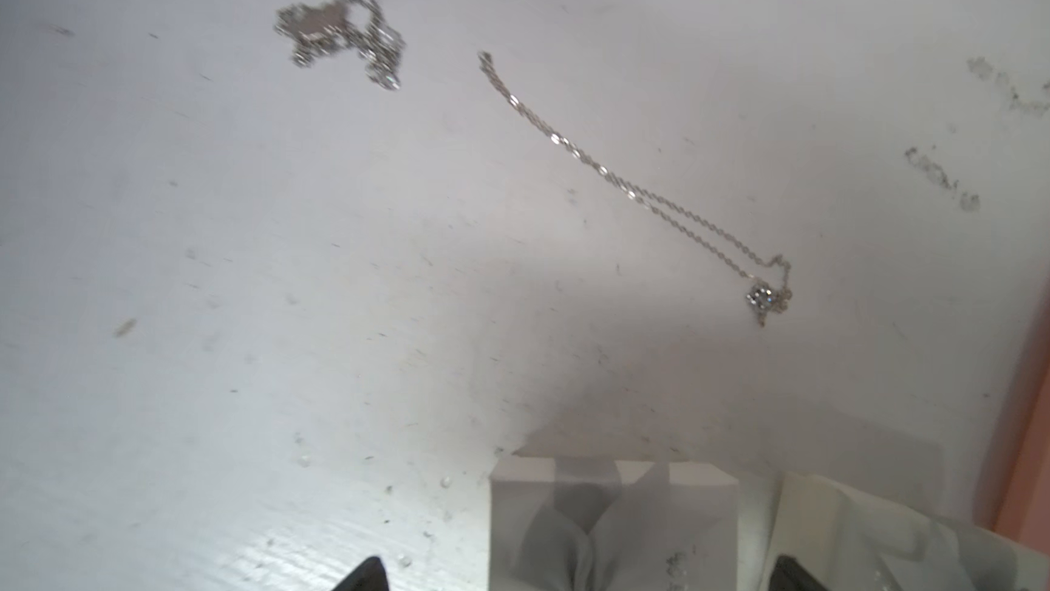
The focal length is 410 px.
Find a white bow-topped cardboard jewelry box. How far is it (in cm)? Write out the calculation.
Position in the image: (613, 537)
Opposite edges: (489, 584), (735, 590)
Size in pixels = √((735 − 489)² + (590 − 584)²) = 246 px
Physical size ≈ 7.1 cm
Depth = focal length × physical size / size in pixels = 410 × 7.1 / 246 = 11.8 cm
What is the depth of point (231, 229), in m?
0.15
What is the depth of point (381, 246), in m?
0.15
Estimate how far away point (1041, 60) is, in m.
0.18
